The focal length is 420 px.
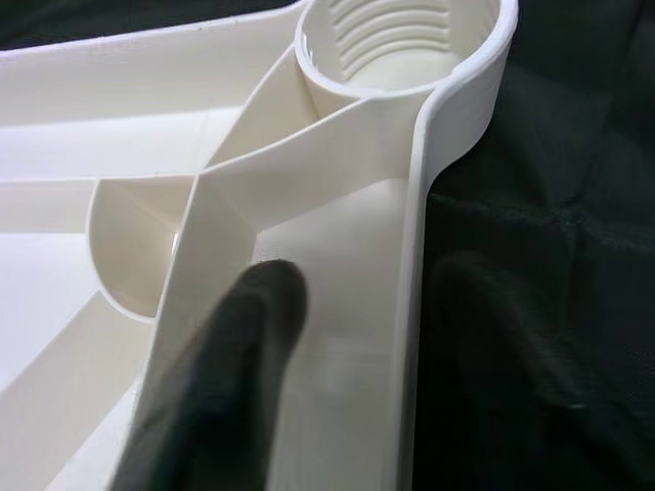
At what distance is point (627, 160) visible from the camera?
0.382 feet

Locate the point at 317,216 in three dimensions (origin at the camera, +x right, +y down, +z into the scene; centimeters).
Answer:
(-0.4, -0.9, 13.4)

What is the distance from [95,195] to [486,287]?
120 mm

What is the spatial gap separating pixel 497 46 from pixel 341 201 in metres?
0.059

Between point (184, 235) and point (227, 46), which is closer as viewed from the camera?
point (184, 235)

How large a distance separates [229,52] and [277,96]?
0.039m

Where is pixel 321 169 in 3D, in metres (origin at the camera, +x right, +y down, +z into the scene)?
(-0.003, -0.022, 0.121)

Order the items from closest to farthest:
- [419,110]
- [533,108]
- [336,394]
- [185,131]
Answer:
[336,394]
[419,110]
[533,108]
[185,131]

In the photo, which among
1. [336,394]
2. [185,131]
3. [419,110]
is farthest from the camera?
[185,131]

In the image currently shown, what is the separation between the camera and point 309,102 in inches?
5.31

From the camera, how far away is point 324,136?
111 millimetres

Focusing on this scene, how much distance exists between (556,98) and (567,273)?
0.059 meters

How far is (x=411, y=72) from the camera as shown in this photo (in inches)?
5.47

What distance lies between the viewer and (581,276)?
0.107 meters

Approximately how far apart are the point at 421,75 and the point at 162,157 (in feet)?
0.344

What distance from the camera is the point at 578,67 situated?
13.3 centimetres

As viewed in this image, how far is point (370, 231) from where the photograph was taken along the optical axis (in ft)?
0.403

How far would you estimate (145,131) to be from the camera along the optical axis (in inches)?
7.14

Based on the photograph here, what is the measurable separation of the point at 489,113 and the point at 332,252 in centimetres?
6.1

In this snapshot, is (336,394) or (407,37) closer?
(336,394)

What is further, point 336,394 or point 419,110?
point 419,110

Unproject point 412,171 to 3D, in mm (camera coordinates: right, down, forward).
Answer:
(19, -17, 97)

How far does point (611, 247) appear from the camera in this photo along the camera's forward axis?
4.26 inches
